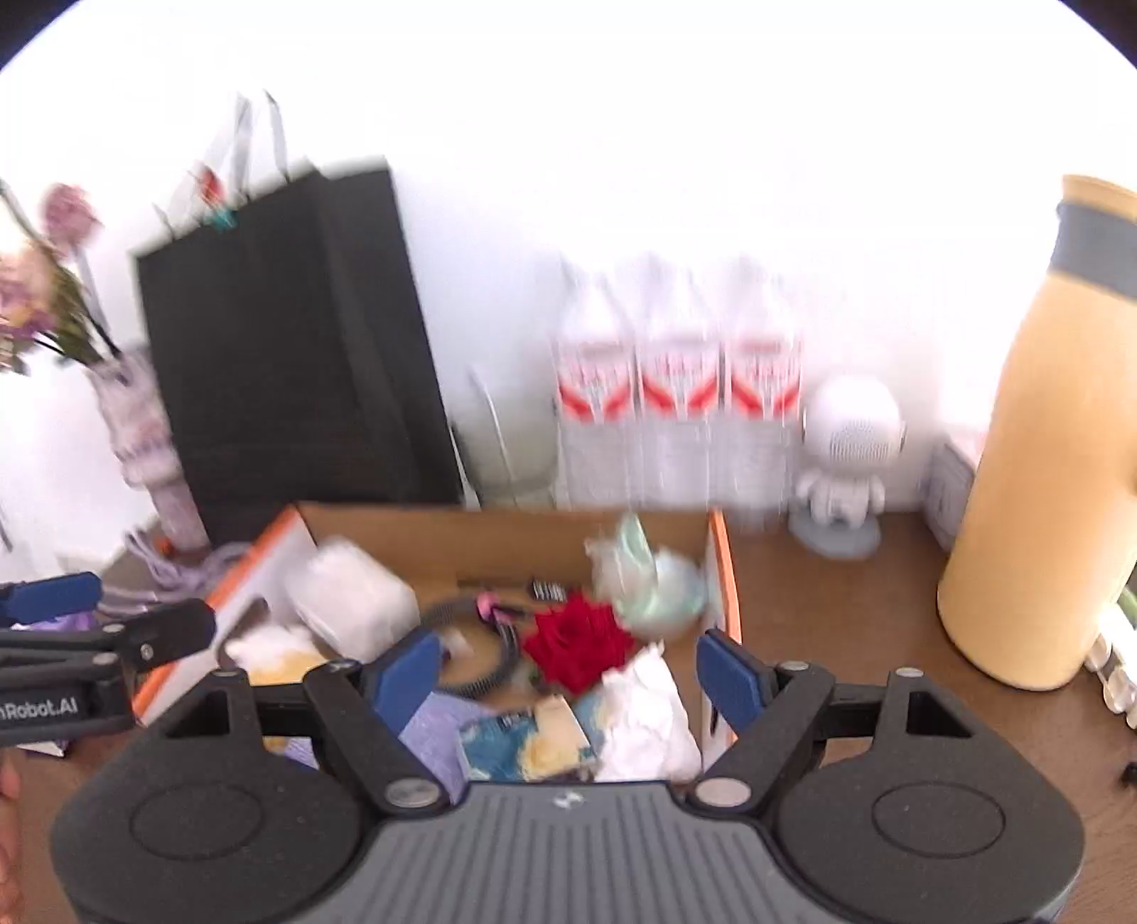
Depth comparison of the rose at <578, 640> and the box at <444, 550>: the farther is the box.
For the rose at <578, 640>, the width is 5.3 centimeters.
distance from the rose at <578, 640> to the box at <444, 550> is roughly 14.1 centimeters
